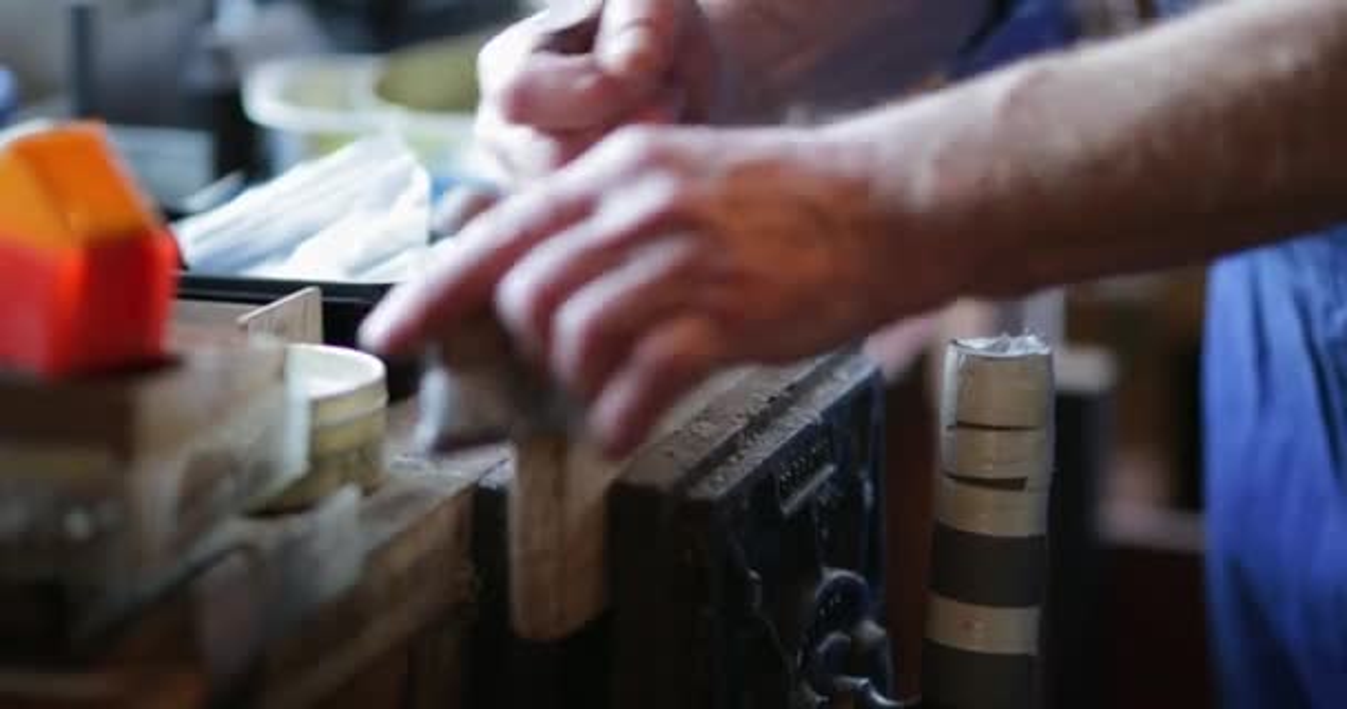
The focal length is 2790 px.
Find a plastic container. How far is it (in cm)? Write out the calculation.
Position in the image: (368, 103)
Edges: (244, 107), (475, 98)
Span in pixels = √((475 - 244)² + (107 - 98)²) = 231 px
True span ≈ 10.5 cm
Depth = focal length × true span / span in pixels = 2790 × 10.5 / 231 = 126.8 cm
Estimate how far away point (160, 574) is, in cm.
65.2
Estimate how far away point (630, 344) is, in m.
0.649
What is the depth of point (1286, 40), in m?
0.683
